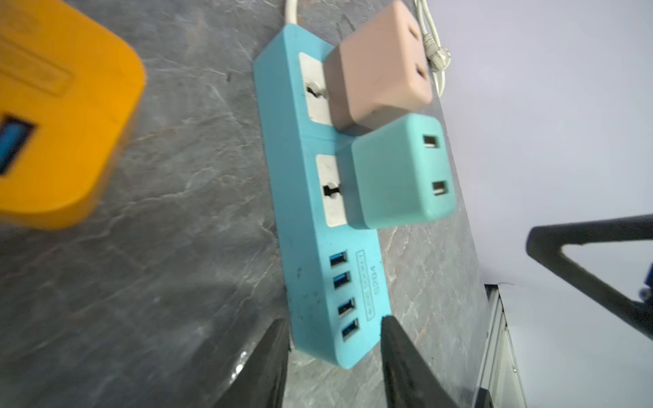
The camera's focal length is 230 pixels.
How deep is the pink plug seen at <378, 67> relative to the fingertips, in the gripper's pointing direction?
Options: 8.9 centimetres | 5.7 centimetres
5.7 centimetres
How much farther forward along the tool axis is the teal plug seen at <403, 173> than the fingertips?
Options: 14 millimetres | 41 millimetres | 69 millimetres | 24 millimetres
24 millimetres
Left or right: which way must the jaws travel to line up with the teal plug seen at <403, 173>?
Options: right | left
right
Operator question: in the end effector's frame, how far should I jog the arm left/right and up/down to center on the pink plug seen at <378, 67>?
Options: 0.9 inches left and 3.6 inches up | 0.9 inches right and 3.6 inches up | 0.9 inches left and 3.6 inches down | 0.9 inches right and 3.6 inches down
0.9 inches right and 3.6 inches up
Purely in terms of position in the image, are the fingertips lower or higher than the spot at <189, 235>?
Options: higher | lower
lower
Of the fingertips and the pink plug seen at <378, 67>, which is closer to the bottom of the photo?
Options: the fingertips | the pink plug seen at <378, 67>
the fingertips
